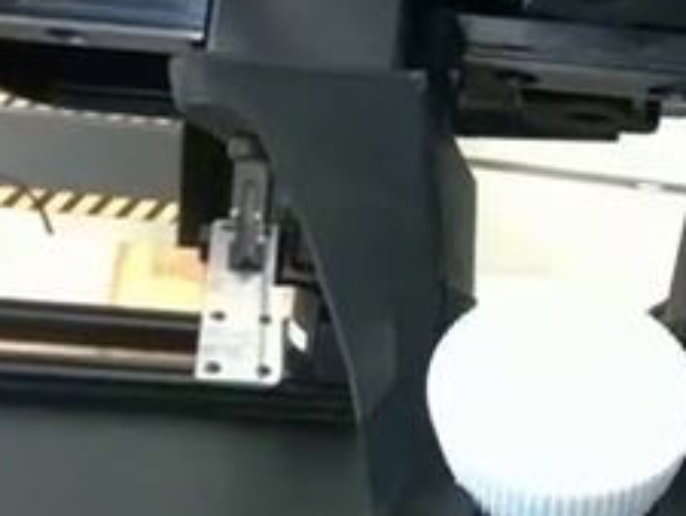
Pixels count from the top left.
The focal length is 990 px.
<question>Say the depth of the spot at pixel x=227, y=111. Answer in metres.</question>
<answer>0.113 m</answer>
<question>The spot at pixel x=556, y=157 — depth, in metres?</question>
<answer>3.086 m</answer>
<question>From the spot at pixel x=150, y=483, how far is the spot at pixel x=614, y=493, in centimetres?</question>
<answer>48.6 cm</answer>
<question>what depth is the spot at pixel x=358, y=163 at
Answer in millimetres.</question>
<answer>110 mm</answer>
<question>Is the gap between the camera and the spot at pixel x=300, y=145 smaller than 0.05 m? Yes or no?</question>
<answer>no</answer>
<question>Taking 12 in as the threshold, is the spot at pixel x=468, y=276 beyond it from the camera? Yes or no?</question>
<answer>no</answer>
